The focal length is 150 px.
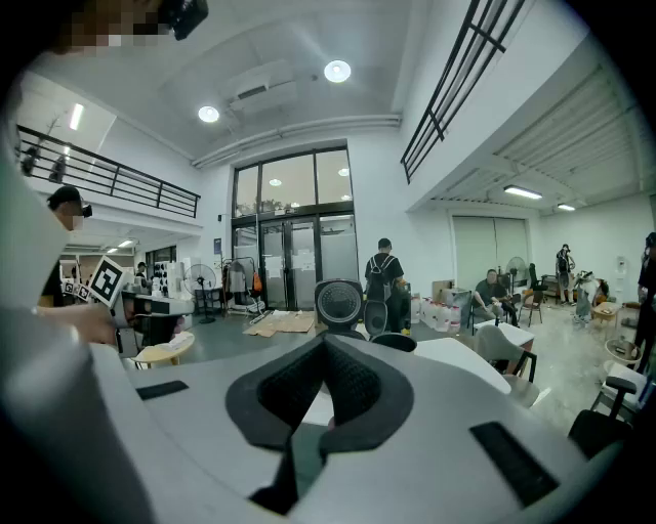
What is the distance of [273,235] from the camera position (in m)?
3.968

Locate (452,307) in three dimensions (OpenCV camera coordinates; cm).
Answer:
(233.9, 88.9, 230.4)

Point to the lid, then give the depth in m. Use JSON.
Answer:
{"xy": [338, 303], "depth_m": 0.824}

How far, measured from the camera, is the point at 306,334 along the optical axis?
2.664m

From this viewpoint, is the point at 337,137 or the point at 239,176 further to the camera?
the point at 239,176

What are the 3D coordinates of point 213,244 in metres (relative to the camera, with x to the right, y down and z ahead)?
(-3.181, -0.434, 3.867)

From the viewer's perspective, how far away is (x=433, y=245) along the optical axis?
10.286 feet

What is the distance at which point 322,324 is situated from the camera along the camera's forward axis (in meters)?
2.912

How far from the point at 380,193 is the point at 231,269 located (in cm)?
406.1

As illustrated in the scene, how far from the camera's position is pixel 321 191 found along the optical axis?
3.833 metres

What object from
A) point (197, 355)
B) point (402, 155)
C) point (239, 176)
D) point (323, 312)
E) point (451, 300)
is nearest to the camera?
point (323, 312)

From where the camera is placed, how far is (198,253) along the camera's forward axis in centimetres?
393.9

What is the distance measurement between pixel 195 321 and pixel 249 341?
190.8 cm

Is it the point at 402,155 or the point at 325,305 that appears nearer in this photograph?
the point at 325,305

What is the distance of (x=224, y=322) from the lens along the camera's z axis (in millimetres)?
3081

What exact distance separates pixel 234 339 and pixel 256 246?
2.428 metres

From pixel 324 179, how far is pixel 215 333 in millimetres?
4382

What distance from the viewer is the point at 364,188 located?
11.275 feet
